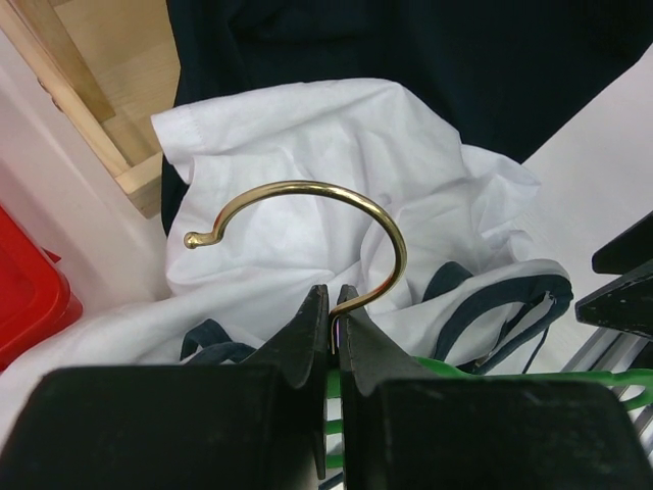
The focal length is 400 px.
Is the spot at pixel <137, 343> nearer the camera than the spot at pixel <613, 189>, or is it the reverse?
the spot at pixel <137, 343>
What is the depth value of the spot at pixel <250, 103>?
9.2 inches
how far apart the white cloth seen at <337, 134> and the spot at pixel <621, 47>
7.2 inches
